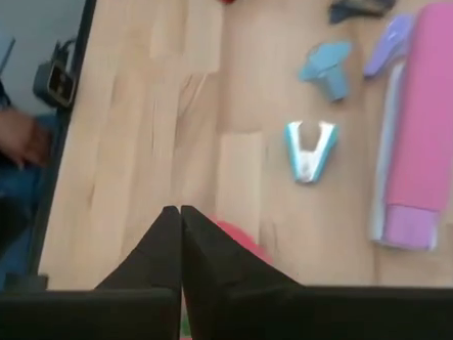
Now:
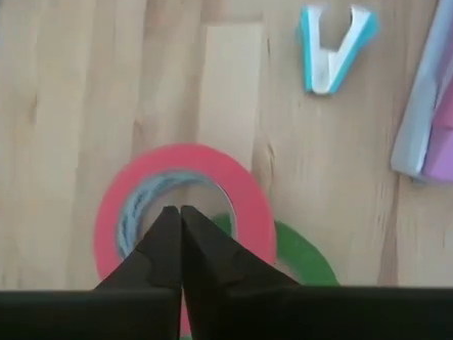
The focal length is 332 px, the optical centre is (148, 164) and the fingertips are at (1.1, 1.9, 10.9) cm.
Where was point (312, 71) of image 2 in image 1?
[298, 166]
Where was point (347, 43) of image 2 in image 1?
[320, 146]
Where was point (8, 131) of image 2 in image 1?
[70, 214]
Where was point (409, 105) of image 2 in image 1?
[374, 192]
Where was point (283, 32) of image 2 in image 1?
[275, 140]
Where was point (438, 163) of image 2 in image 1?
[391, 231]
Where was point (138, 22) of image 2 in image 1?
[171, 135]
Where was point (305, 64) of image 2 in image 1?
[292, 161]
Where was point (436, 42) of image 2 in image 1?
[384, 146]
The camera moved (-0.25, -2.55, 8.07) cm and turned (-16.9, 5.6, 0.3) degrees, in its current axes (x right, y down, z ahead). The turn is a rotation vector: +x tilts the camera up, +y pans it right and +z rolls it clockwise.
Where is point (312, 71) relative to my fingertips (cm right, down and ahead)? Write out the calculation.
Same point in image 1: (298, 166)
Lens distortion: small
With the camera's turn undone = (298, 166) rotated by (16.9, -5.6, -0.3) degrees = (265, 66)
Parallax in x = 265 - 312 = -47 px
Pixels from centre = 265 - 148 = 117 px
Depth = (focal length * move right - pixels from centre * move ahead) / parallax = (332 * (-0.25) - 117 * 8.07) / (-47) = (-83 - 944.19) / (-47) = -1027.19 / (-47) = 21.9 cm
Right of the camera = (x - centre x) * depth / focal length = (312 - 148) * 21.9 / 332 = 10.8 cm
Down from the camera = (y - centre y) * depth / focal length = (71 - 164) * 21.9 / 332 = -6.1 cm
Offset = (right, down, depth) - fingertips = (10.8, -6.1, 21.9) - (1.1, 1.9, 10.9) = (9.7, -8.0, 11.0) cm
Between the fingers? no
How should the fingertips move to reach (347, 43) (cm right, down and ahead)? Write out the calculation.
Same point in image 1: (320, 146)
Lens distortion: small
With the camera's turn undone = (320, 146) rotated by (16.9, -5.6, -0.3) degrees = (289, 45)
Parallax in x = 289 - 347 = -58 px
Pixels from centre = 289 - 148 = 141 px
Depth = (focal length * move right - pixels from centre * move ahead) / parallax = (332 * (-0.25) - 141 * 8.07) / (-58) = (-83 - 1137.87) / (-58) = -1220.87 / (-58) = 21.0 cm
Right of the camera ≈ 12.8 cm
Down from the camera ≈ -7.7 cm
Offset = (right, down, depth) - fingertips = (12.8, -7.7, 21.0) - (1.1, 1.9, 10.9) = (11.7, -9.6, 10.1) cm
Between the fingers? no
